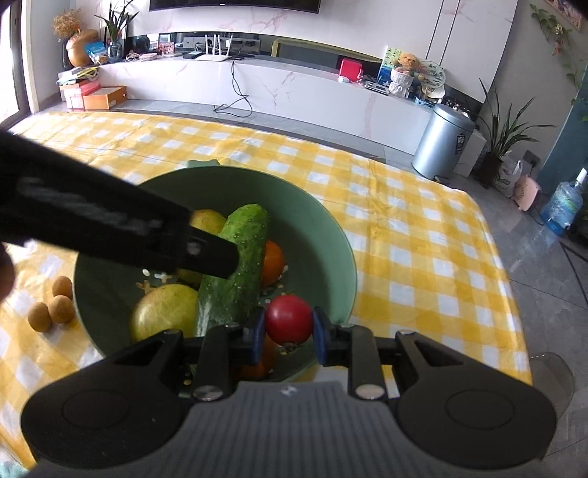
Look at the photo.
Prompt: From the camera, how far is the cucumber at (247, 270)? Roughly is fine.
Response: I'd estimate 17 centimeters.

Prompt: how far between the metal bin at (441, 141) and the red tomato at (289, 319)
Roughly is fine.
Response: approx 145 centimeters

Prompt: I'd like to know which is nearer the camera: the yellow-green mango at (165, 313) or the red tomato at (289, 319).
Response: The red tomato is closer to the camera.

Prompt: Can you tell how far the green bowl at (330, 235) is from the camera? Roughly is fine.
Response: Roughly 21 centimeters.

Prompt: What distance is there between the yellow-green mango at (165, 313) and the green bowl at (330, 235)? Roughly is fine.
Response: 13 centimeters

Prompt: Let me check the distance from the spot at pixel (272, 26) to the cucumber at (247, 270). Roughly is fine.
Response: My estimate is 184 centimeters.

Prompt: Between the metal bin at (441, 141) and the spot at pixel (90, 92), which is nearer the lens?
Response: Should be the metal bin at (441, 141).

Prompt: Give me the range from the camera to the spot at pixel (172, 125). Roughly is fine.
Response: Roughly 46 centimeters.

